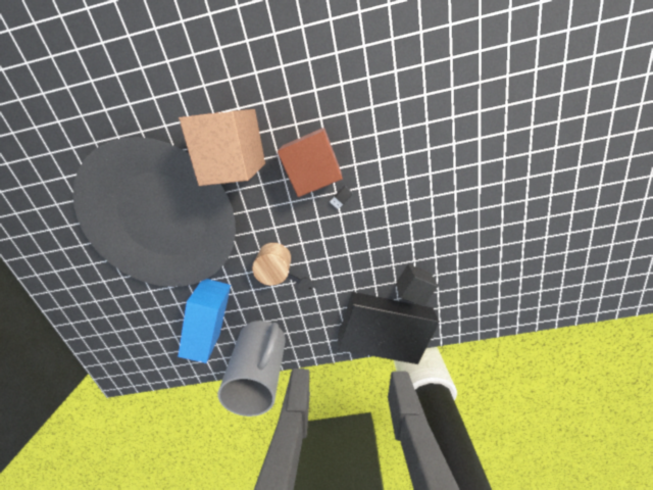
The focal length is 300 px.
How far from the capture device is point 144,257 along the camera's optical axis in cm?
41.6

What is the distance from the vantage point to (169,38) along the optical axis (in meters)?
0.316

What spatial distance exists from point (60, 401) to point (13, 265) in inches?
12.12

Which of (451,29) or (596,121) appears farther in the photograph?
(596,121)

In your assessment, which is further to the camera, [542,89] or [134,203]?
[134,203]

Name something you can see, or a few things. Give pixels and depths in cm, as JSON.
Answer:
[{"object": "plug", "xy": [341, 197], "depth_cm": 37.8}, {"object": "mug", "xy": [253, 368], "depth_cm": 39.0}, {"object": "box", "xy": [223, 146], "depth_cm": 27.5}, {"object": "key", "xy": [303, 283], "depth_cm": 44.0}, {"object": "block", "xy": [416, 285], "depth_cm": 40.1}, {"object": "cylinder", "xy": [271, 263], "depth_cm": 38.8}]

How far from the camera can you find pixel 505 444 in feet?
6.503

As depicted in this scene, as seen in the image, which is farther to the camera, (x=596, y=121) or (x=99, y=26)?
(x=596, y=121)

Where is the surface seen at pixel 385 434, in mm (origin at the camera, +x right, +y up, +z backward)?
(376, -1213, -1939)

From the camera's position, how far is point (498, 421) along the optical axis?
1.883 metres

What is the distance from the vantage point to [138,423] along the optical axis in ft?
6.216

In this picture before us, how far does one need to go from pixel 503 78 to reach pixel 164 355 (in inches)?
24.25

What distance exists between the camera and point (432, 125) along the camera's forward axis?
0.352 metres

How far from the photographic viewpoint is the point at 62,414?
186.3cm

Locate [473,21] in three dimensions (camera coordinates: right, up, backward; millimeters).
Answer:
(151, 228, -310)

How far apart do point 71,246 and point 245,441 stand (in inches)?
79.46

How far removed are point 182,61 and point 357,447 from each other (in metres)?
1.912

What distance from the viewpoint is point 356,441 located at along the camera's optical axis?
170.3 centimetres
